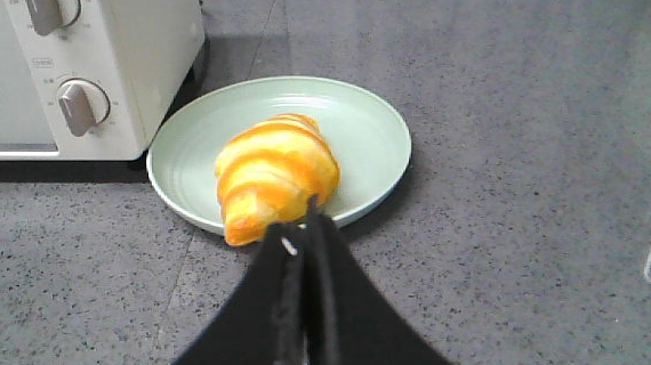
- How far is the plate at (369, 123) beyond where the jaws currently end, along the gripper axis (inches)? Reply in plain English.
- In the pointing direction, the distance still to close between the jaws and the plate at (369, 123) is 12.9 inches.
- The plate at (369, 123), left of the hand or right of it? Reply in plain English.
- The plate at (369, 123) is positioned to the gripper's right.
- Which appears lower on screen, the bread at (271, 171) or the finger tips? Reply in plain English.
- In the photo, the finger tips appear lower than the bread at (271, 171).
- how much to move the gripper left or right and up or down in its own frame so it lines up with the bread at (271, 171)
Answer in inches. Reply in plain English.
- The sideways and vertical offset from the gripper's axis to the bread at (271, 171) is 0.7 inches left and 3.3 inches down.
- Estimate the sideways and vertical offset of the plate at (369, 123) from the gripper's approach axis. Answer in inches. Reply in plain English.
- To center the plate at (369, 123) on the tool axis, the gripper moves 2.3 inches right and 4.0 inches down.
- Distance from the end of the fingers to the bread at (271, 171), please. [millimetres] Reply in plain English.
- The gap between the jaw tips and the bread at (271, 171) is about 225 millimetres.
